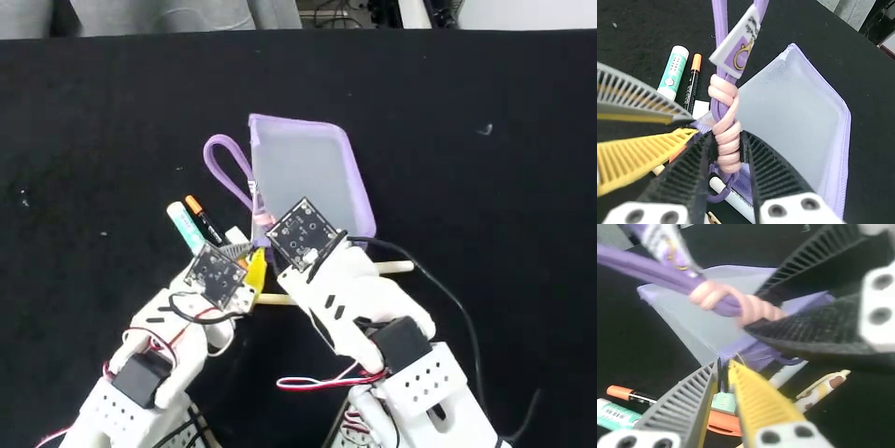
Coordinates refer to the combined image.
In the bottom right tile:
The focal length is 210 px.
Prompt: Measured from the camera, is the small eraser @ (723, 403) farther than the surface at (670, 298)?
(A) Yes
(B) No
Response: (B)

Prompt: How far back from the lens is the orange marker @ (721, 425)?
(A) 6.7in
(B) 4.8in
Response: (A)

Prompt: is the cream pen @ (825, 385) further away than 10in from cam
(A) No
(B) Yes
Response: (A)

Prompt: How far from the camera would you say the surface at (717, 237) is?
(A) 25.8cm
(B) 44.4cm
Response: (B)

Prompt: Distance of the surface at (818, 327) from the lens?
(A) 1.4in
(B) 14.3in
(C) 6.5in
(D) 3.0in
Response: (D)

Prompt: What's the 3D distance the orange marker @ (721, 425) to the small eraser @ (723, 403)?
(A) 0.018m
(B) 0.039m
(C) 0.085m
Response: (A)

